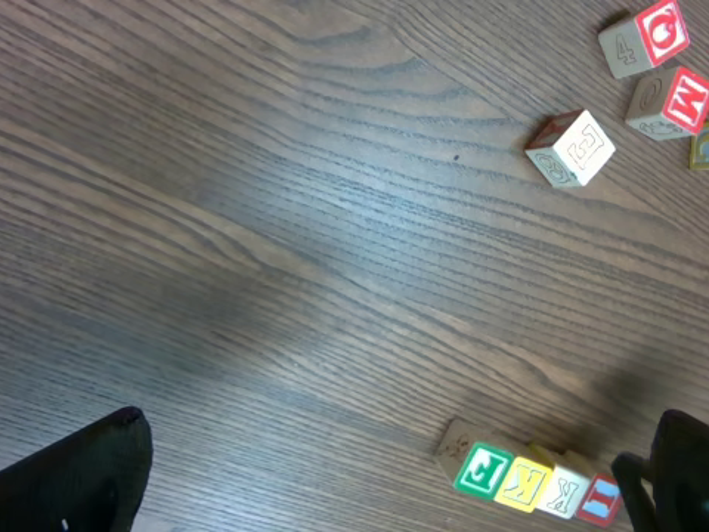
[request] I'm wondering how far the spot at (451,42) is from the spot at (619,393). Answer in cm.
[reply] Close to 25.5 cm.
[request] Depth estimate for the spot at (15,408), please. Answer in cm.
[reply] Estimated at 24.0 cm.
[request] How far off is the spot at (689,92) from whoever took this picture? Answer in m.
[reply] That's 0.260 m.
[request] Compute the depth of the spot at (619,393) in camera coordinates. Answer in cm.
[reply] Roughly 31.6 cm from the viewpoint.
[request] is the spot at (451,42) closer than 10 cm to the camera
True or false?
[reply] false
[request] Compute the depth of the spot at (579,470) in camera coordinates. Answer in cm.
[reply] Roughly 29.1 cm from the viewpoint.
